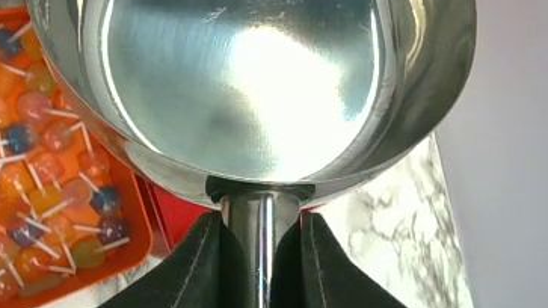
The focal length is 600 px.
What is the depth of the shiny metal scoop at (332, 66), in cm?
15.7
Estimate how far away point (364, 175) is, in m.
0.14
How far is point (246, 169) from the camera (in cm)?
14.2
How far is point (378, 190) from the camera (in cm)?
61.8
